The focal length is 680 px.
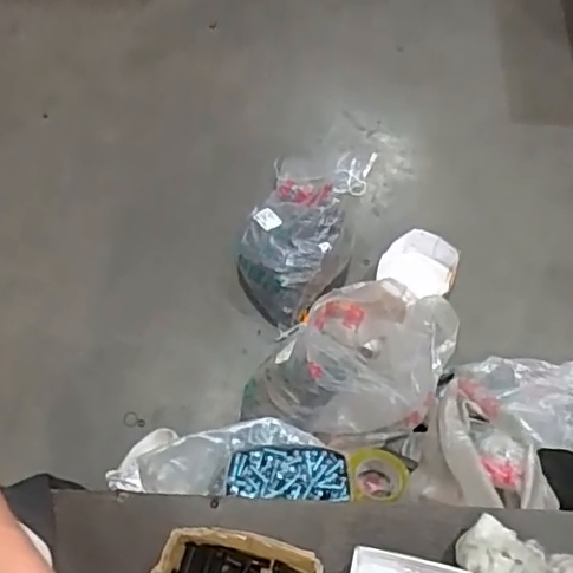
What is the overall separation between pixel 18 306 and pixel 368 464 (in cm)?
88.8

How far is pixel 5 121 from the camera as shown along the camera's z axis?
1.734m

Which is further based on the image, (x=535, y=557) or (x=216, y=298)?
(x=216, y=298)

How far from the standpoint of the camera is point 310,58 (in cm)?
188.2

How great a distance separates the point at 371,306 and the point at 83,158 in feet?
2.965

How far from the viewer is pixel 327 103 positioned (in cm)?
186.9

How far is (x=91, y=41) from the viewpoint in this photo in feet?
5.842

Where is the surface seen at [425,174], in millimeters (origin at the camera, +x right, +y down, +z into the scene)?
(369, -295, 1801)

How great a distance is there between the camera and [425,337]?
1199mm

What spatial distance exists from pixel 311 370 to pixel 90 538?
647 millimetres

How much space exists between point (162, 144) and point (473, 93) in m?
0.835

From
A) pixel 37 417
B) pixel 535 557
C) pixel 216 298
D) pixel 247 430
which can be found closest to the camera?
pixel 535 557

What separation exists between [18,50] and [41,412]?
3.124 feet

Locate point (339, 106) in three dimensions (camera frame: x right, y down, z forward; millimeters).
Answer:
(146, -489, 1877)

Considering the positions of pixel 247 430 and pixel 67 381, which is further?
pixel 67 381

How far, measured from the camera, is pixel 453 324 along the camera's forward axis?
1.253m

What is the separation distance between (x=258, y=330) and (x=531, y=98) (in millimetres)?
984

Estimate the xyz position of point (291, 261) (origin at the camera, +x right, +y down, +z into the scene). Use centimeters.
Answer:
(1.0, -5.0, 138.6)

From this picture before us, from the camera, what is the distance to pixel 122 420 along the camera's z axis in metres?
1.369

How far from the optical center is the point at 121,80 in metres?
1.784

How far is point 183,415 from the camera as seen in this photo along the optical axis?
1.365 m

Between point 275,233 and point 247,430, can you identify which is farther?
point 275,233

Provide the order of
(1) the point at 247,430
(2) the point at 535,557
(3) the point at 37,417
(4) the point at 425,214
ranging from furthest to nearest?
(4) the point at 425,214, (3) the point at 37,417, (1) the point at 247,430, (2) the point at 535,557
